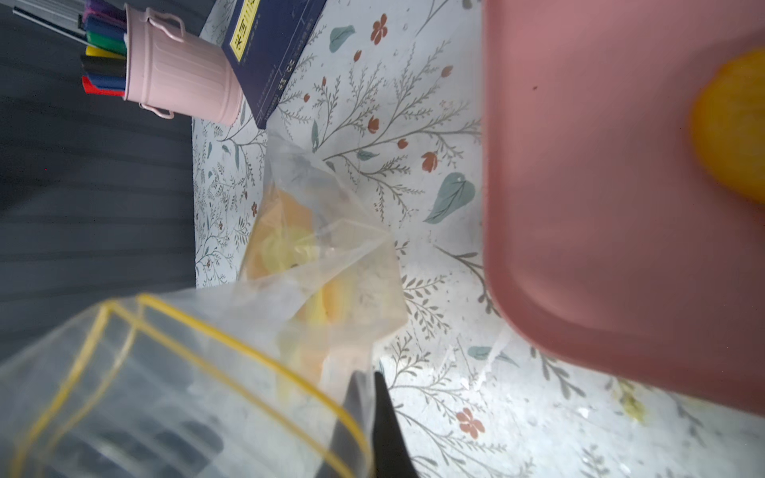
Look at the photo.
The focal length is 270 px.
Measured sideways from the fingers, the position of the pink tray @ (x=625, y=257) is 9.2 centimeters right.
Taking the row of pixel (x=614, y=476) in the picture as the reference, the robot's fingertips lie above it.
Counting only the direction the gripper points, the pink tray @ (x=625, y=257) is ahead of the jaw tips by 2.1 centimeters.
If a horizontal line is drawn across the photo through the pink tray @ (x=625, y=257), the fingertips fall below it.
